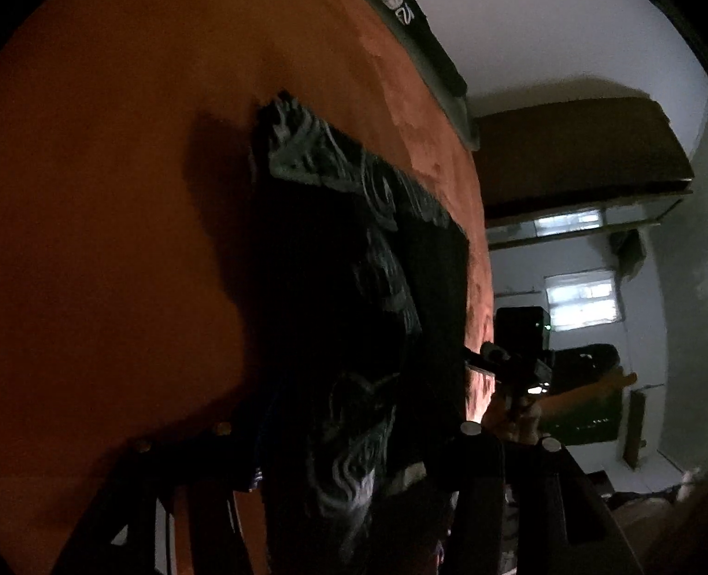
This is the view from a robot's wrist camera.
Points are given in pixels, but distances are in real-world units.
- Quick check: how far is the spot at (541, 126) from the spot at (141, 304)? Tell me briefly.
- 170.0 cm
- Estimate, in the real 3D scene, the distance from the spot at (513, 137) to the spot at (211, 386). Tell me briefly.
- I get 161.8 cm.
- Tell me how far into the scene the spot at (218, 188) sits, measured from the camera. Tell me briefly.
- The spot at (218, 188) sits about 9.8 cm away.
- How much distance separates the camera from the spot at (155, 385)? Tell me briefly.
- About 7.2 cm.
